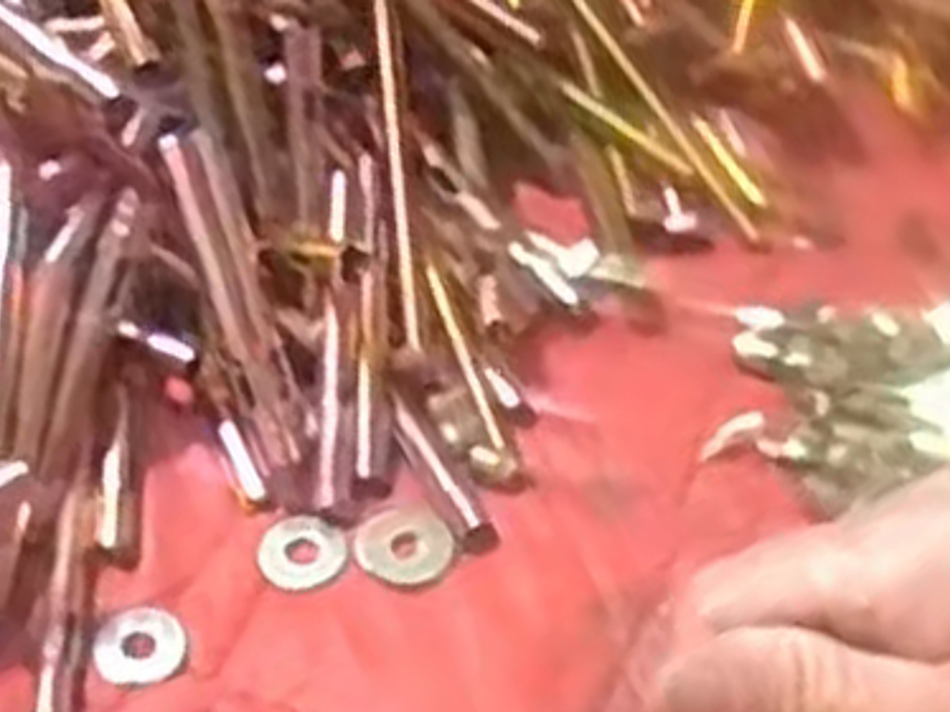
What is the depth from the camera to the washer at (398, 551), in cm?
47.4
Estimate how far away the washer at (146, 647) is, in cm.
46.8
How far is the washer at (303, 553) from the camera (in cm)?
49.0
